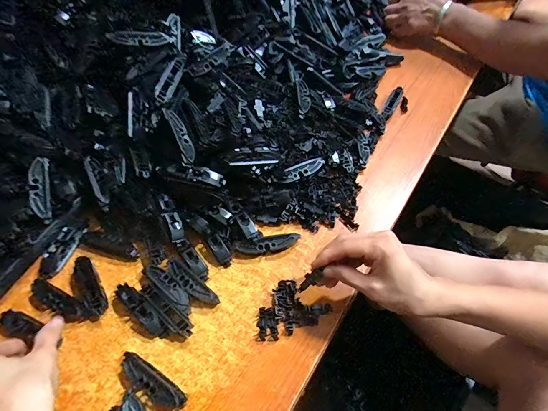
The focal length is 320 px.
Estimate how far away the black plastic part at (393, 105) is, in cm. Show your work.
Edges: (402, 88), (382, 116)
True size ≈ 5.9 cm
Apparent size = √((402 - 382)² + (116 - 88)²) = 34 px
Depth = focal length × true size / apparent size = 320 × 5.9 / 34 = 55.5 cm
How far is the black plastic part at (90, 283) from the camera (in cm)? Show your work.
Edges: (77, 257), (100, 316)
True size ≈ 7.2 cm
Apparent size = √((100 - 77)² + (316 - 257)²) = 63 px
Depth = focal length × true size / apparent size = 320 × 7.2 / 63 = 36.6 cm
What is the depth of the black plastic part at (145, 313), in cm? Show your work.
Edges: (117, 286), (165, 336)
True size ≈ 7.6 cm
Apparent size = √((165 - 117)² + (336 - 286)²) = 69 px
Depth = focal length × true size / apparent size = 320 × 7.6 / 69 = 35.2 cm
